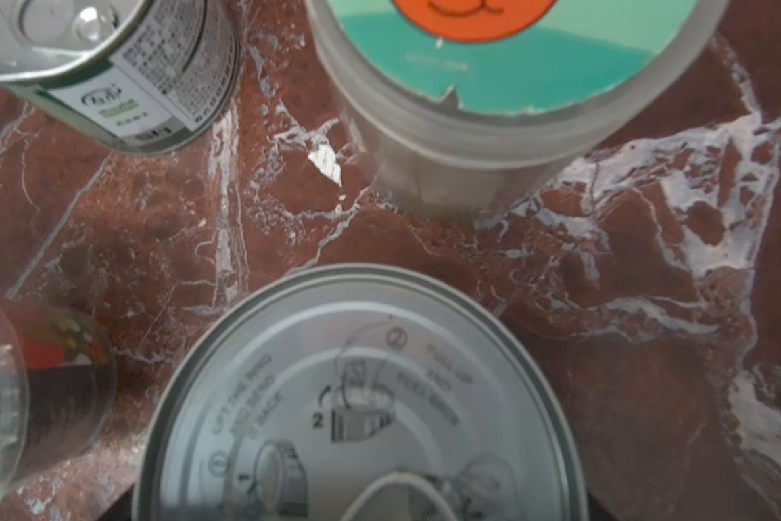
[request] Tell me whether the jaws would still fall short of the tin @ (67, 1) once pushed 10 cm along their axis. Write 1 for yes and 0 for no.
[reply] 0
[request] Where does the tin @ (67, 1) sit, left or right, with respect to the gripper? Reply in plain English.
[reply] In the photo, the tin @ (67, 1) is found to the left of the gripper.
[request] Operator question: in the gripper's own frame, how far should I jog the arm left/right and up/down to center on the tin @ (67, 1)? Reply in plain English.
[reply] The sideways and vertical offset from the gripper's axis to the tin @ (67, 1) is 8.1 cm left and 8.4 cm up.
